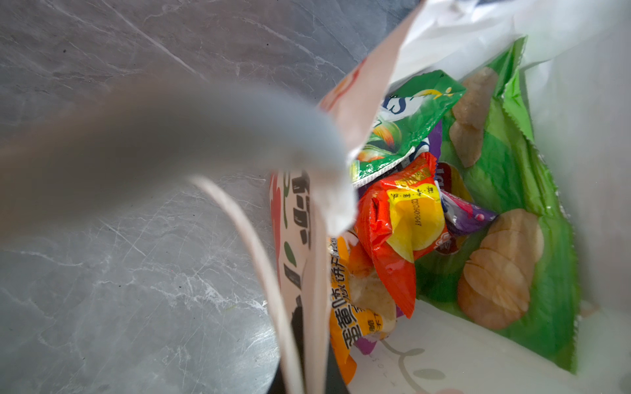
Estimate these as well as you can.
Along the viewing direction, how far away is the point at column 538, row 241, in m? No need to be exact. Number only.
0.13
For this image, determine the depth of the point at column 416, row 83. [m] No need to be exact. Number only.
0.17
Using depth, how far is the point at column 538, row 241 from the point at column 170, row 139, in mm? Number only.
363
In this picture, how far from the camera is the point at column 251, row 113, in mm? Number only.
314
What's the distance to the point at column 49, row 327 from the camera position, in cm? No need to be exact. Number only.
25
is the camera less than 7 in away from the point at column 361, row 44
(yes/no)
no
